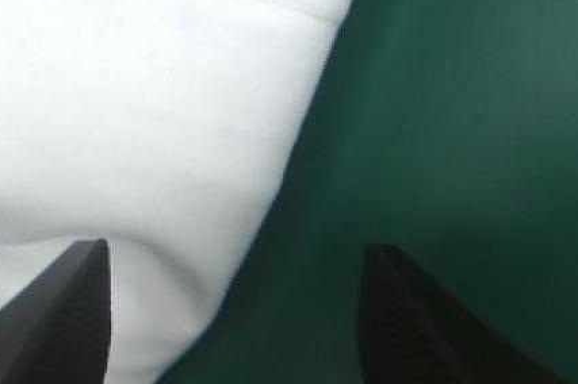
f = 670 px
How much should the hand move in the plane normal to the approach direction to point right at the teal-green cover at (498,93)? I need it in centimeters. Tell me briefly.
Shift 5.6 cm to the right and 2.7 cm up.
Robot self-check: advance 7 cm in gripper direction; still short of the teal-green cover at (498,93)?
no
